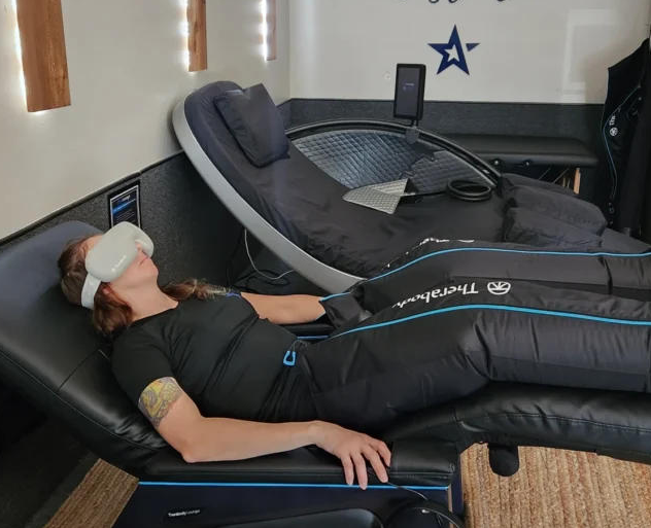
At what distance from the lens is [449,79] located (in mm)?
4043

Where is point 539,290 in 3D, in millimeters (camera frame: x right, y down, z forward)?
(360, 45, 1183)

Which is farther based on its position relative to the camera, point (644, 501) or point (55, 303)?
point (644, 501)

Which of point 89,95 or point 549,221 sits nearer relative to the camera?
point 89,95

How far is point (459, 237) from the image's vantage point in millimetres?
2476

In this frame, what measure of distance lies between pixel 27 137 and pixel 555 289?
46.0 inches

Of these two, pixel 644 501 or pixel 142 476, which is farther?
pixel 644 501

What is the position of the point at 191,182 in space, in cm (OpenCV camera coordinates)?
(-50, -30, 260)

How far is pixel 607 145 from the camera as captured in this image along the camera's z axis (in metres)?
3.72

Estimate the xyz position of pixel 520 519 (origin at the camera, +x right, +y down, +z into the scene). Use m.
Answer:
(0.49, 0.64, 1.77)

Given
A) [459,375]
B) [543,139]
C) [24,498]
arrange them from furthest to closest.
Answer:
[543,139], [24,498], [459,375]

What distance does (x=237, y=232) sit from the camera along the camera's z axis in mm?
3220

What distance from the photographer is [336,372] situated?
124 centimetres

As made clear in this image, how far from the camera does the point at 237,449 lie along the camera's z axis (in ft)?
3.94

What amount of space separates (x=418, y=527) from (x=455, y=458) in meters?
0.13

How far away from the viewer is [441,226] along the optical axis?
8.51 ft

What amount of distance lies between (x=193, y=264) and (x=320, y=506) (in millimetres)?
1642

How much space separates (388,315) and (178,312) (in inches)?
18.3

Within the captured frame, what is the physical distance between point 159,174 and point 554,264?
1341 mm

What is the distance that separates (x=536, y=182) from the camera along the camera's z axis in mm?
2844

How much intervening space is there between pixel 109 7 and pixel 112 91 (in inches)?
8.8

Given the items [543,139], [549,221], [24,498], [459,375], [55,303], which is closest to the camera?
[459,375]

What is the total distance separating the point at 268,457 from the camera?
1.20m
